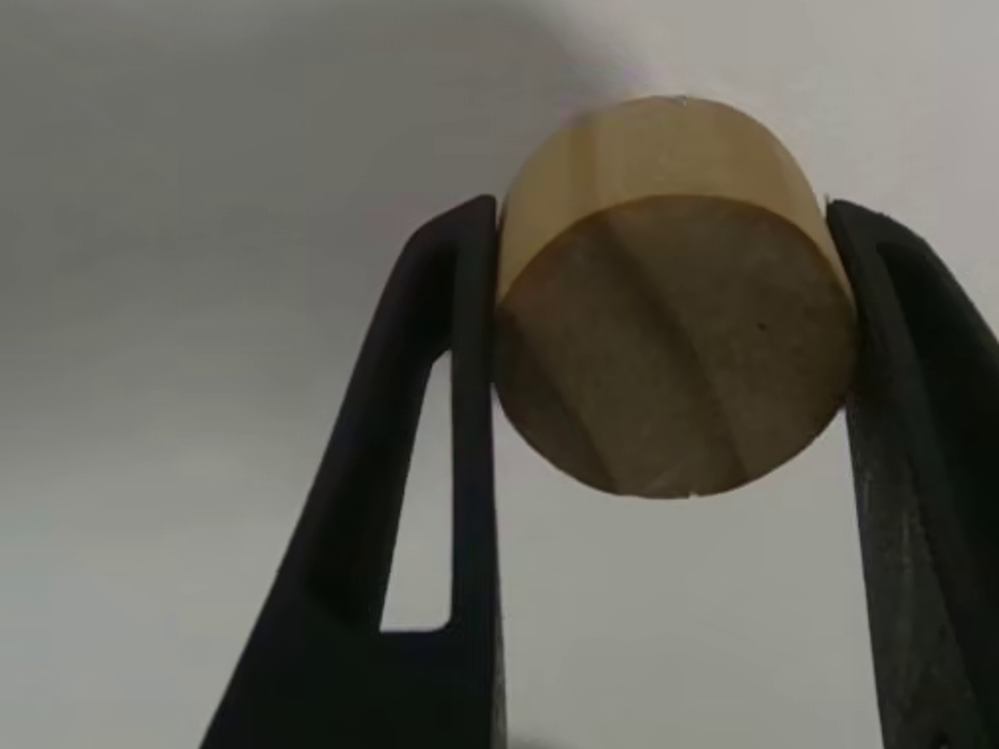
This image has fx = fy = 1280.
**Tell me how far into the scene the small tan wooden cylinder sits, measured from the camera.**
I'd estimate 0.111 meters.

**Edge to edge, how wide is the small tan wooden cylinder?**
About 0.030 meters.

